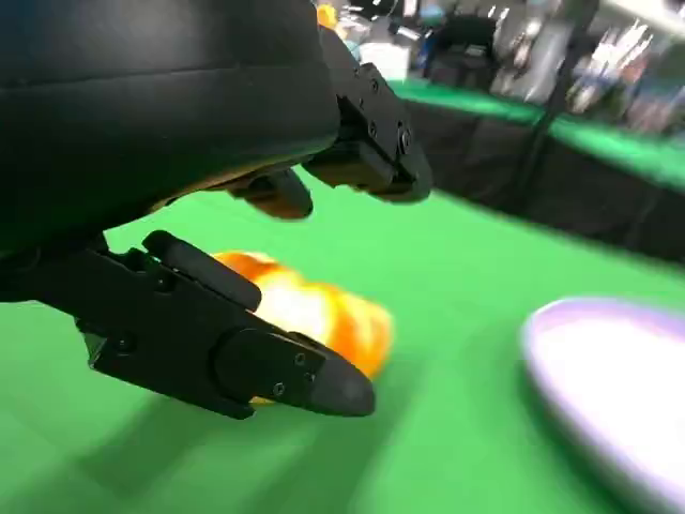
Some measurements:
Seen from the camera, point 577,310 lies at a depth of 10.9 in.
